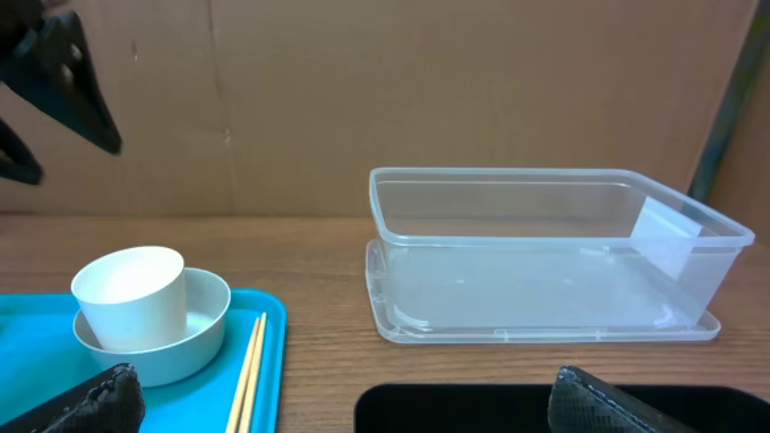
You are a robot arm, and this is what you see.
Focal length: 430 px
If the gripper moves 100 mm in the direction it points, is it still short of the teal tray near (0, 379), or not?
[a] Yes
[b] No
[a] Yes
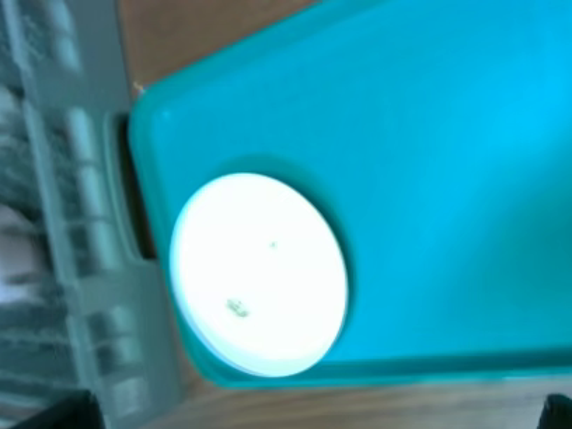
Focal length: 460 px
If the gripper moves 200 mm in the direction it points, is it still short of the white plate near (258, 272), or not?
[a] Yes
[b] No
[a] Yes
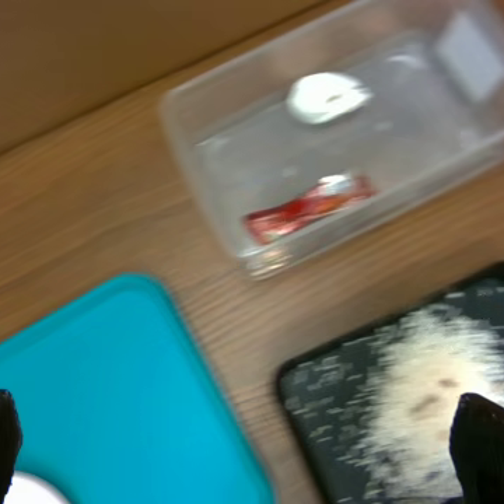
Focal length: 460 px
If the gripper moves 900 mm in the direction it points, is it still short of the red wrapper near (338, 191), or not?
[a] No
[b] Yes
[a] No
